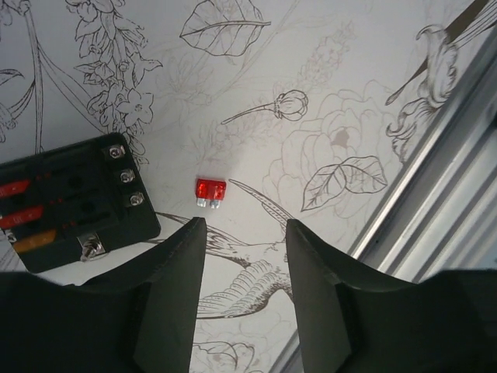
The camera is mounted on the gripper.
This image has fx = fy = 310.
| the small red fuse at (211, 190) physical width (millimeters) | 18 |
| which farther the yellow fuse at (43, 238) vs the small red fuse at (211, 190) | small red fuse |
